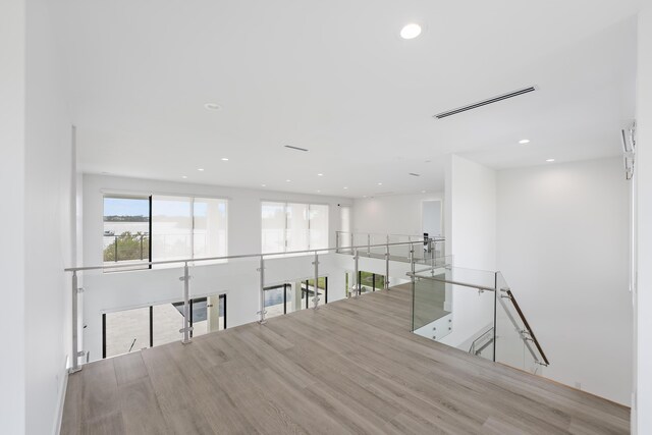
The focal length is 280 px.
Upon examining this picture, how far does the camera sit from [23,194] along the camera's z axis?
1178 millimetres

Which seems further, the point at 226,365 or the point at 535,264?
the point at 535,264

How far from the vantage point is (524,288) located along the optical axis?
6.21 meters

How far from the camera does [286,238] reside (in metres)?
11.3

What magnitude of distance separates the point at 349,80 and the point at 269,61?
2.32 ft

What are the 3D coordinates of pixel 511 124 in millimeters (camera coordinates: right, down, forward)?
(2348, -1171, 3553)

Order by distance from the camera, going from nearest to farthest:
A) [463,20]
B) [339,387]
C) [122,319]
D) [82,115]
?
[463,20]
[339,387]
[82,115]
[122,319]

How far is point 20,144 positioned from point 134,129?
10.0 feet

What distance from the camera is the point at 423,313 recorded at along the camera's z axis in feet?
12.7

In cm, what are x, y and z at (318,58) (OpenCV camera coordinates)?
(-6, -121, 214)

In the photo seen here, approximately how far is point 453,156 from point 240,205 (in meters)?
7.01

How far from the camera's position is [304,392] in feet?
8.18

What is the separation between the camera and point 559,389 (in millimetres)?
2496

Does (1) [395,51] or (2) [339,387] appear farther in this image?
(2) [339,387]

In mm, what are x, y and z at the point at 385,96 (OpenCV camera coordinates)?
(586, -1193, 2768)

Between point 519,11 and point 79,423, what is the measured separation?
13.4 feet

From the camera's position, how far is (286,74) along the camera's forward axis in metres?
2.38

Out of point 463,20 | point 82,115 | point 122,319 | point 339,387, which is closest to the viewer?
point 463,20

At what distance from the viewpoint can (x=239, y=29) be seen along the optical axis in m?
1.83

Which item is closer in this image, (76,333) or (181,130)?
(76,333)

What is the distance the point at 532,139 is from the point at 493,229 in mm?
2873

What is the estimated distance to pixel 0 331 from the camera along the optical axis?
3.67 feet

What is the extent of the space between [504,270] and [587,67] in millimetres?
5284
